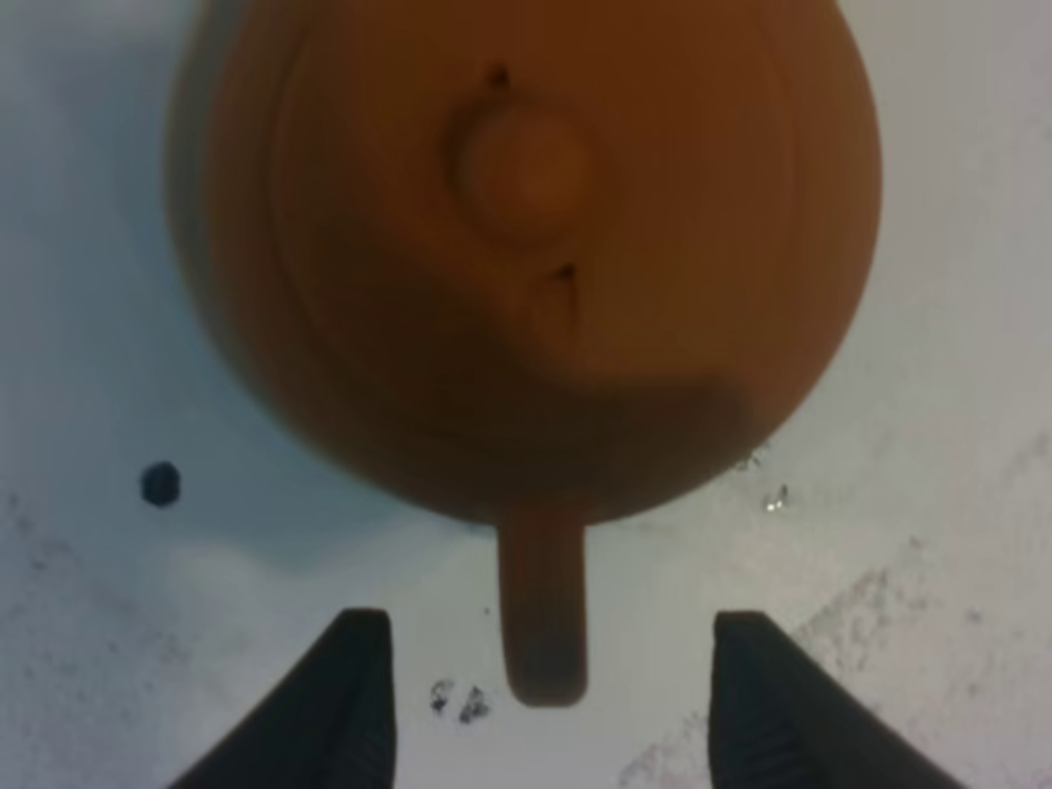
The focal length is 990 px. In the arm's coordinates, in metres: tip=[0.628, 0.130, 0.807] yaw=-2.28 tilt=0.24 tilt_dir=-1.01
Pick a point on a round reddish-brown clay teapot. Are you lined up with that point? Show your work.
Round reddish-brown clay teapot: at (543, 247)
Going straight down, the gripper lands at: (562, 643)
Gap right in the picture: about -0.003 m
Gap up in the picture: about 0.048 m
Picture right, in the arm's axes = (cos(yaw), sin(yaw)) = (cos(-2.28), sin(-2.28)) = (-0.651, -0.759)
Picture up, in the arm's axes = (-sin(yaw), cos(yaw)) = (0.759, -0.651)
Move = gap right * picture right + gap up * picture up = -0.003 * (-0.651, -0.759) + 0.048 * (0.759, -0.651) = (0.038, -0.029) m
Target = tip + move = (0.628, 0.130) + (0.038, -0.029) = (0.666, 0.101) m
Distance to move = sqrt(0.038^2 + (-0.029)^2) = 0.048 m
Lined up (within 0.02 m)? 0.048 >= 0.02, so no
